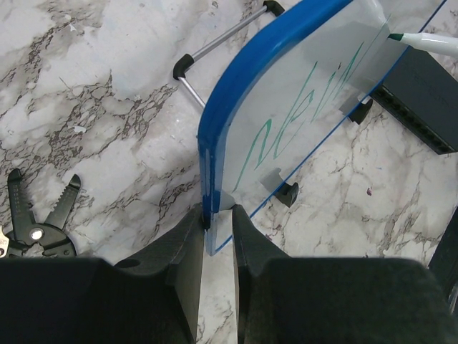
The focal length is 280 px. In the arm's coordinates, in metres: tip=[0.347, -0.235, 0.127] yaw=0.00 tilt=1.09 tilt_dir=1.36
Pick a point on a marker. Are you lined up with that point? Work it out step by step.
Marker: pixel (433, 43)
Spot straight below the gripper: (218, 211)
Offset right in the picture ≈ 0.097 m
Offset up in the picture ≈ 0.087 m
Picture right, in the arm's axes = (cos(yaw), sin(yaw)) = (cos(0.00), sin(0.00)) = (1.000, 0.000)
Picture up, in the arm's axes = (-sin(yaw), cos(yaw)) = (0.000, 1.000)
Move = offset right · picture right + offset up · picture up = 0.097 · (1.000, 0.000) + 0.087 · (0.000, 1.000) = (0.097, 0.087) m
Goal = tip + move = (0.347, -0.235) + (0.097, 0.087) = (0.444, -0.148) m
Distance to move = √(0.097² + 0.087²) = 0.130 m
Lined up (within 0.02 m)? 0.130 ≥ 0.02, so no
